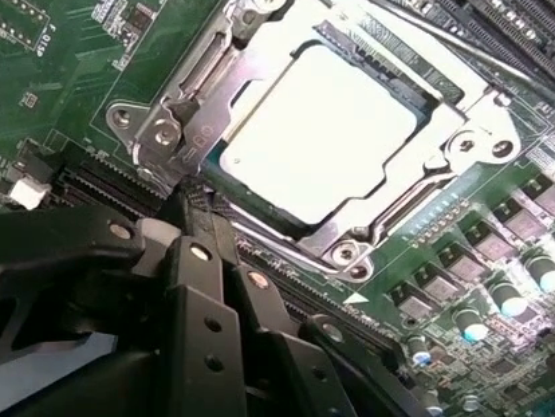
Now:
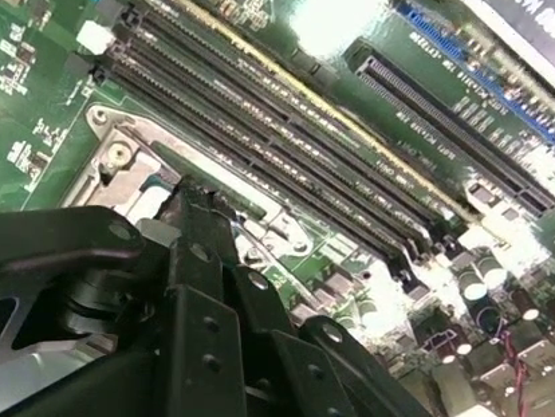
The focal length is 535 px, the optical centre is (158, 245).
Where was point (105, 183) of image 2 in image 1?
[239, 45]
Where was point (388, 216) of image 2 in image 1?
out of view
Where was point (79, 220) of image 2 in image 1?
on the gripper
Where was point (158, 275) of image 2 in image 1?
on the gripper
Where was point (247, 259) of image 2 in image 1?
[424, 168]
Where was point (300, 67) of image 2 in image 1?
out of view
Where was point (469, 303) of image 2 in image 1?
out of view
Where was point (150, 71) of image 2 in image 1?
out of view
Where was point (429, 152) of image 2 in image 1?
out of view
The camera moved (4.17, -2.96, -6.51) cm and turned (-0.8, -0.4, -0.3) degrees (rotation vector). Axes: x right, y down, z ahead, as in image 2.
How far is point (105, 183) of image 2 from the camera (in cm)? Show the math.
In image 1: (239, 45)
Lens distortion: small
Corrected for the turn = (239, 45) rotated by (0.8, 0.4, 0.3) degrees = (244, 37)
Shift in y = 37 - 183 = -146 px
Pixels from centre = 37 - 245 = -208 px
Depth = (focal length × move down - pixels from centre × move ahead) / shift = (535 × (-2.96) - (-208) × (-6.51)) / (-146) = (-1583.6 - 1354.08) / (-146) = -2937.68 / (-146) = 20.1 cm
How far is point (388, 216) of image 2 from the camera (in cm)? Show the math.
In image 1: out of view, so can't triangulate
Depth by eye ≈ 19.7 cm
